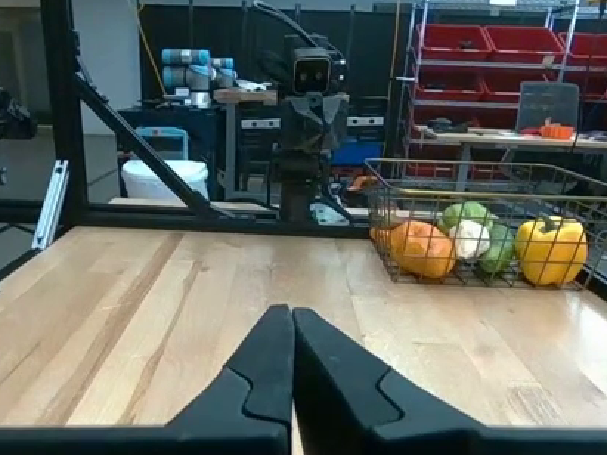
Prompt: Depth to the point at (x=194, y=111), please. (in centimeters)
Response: About 257.3 cm

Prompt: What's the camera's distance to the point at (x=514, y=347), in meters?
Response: About 0.482 m

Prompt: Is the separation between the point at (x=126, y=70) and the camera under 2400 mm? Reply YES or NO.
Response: NO

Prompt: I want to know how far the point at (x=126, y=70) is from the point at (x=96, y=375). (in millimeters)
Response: About 4702 mm

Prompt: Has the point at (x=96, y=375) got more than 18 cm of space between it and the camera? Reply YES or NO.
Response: YES

